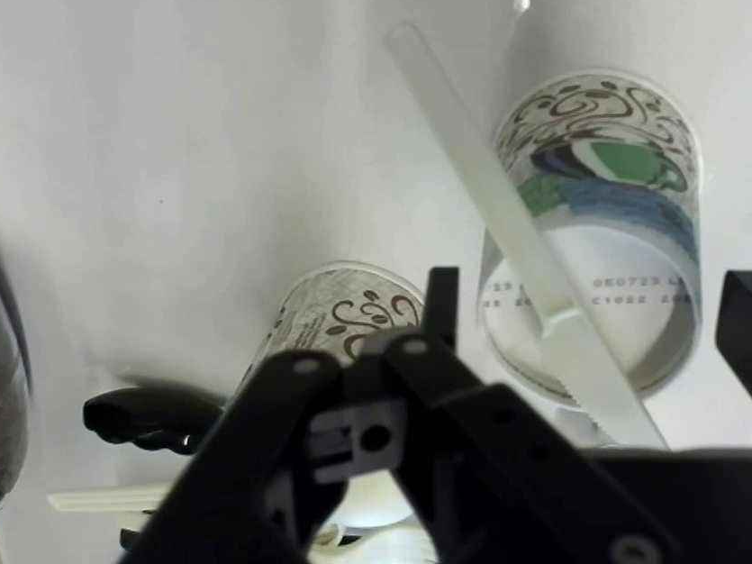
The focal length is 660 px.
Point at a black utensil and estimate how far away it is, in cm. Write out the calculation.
Location: (149, 418)
Edges: (146, 449), (155, 387)
Size in the image = √((155 − 146)² + (449 − 387)²) = 63 px
True size ≈ 3.6 cm
Depth = focal length × true size / size in the image = 660 × 3.6 / 63 = 37.7 cm
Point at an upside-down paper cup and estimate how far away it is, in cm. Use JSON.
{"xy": [630, 163], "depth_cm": 19.6}
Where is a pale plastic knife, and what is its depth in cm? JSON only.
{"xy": [509, 213], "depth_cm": 16.4}
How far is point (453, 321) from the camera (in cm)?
13.4
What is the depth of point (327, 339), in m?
0.280
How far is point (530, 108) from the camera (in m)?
0.254
